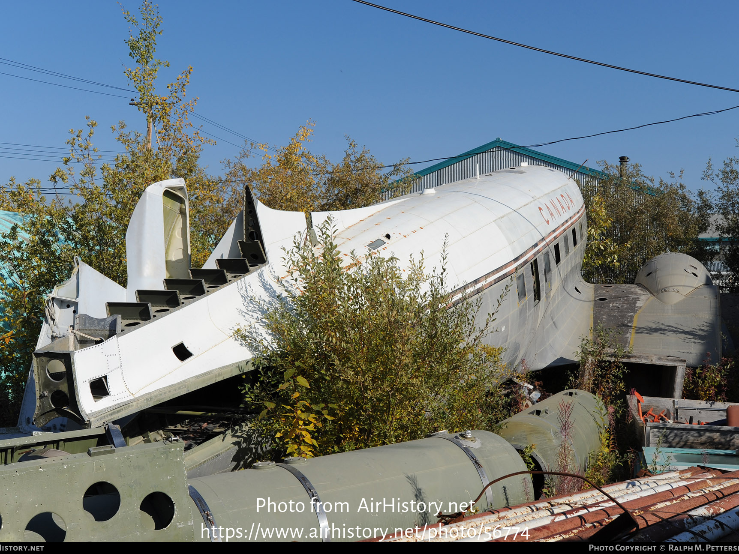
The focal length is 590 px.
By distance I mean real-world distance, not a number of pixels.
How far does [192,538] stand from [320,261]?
236 inches

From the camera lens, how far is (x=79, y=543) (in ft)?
13.5

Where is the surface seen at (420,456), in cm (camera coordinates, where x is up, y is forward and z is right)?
(-201, 654, 57)

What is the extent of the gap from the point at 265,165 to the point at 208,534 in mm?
20289

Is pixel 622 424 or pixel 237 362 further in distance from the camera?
pixel 622 424

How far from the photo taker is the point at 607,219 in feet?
70.9

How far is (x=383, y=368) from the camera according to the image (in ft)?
26.3

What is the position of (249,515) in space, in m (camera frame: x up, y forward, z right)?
(-2.01, 4.93, -1.01)

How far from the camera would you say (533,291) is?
1404 centimetres

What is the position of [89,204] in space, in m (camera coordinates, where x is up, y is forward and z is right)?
(1.75, 14.02, -6.71)

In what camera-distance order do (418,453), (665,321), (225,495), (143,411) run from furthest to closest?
(665,321) → (143,411) → (418,453) → (225,495)

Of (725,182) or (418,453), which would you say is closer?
(418,453)

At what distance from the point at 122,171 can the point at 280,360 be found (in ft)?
29.4

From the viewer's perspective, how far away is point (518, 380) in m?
12.3

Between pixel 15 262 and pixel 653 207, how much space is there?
24570mm

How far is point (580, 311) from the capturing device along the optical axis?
1741 centimetres

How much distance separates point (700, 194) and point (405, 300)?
2233cm

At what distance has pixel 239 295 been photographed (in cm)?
904

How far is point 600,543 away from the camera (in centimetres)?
461

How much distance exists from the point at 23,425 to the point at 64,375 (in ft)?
4.00

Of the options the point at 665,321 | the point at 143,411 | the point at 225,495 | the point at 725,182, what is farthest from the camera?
the point at 725,182

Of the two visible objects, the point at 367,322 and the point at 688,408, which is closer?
the point at 367,322

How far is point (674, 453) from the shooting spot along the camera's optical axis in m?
10.2
